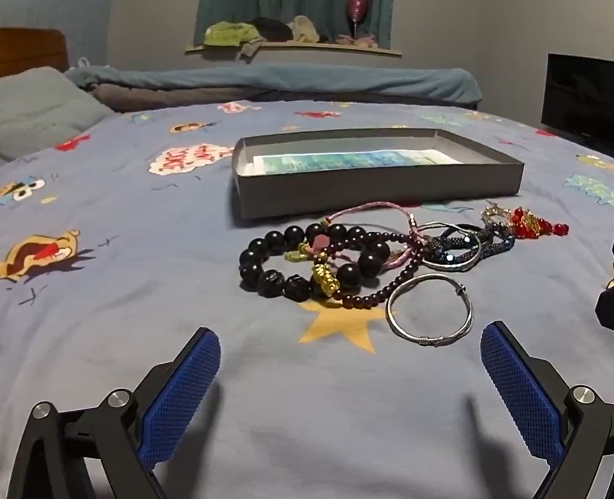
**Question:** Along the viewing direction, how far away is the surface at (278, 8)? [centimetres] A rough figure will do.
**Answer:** Around 225 cm

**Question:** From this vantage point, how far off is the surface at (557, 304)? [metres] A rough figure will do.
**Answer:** Around 0.15 m

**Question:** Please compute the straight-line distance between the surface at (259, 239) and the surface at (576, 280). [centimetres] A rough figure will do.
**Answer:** Around 22 cm

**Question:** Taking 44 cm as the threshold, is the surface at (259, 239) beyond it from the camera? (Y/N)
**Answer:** N

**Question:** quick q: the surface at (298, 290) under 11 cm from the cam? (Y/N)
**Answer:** N

